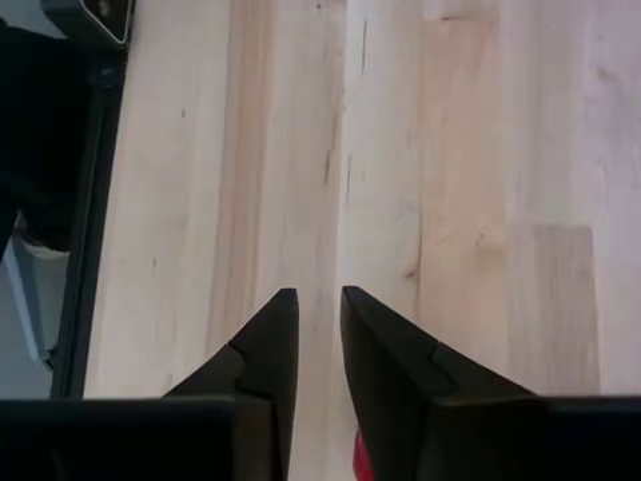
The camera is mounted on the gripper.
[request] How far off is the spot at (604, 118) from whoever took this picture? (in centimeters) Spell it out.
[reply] twenty-five centimetres
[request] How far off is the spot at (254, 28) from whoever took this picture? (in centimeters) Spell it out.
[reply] twenty-seven centimetres
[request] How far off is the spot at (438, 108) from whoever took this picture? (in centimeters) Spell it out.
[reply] twenty-five centimetres
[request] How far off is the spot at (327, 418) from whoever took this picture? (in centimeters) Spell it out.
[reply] twenty-three centimetres
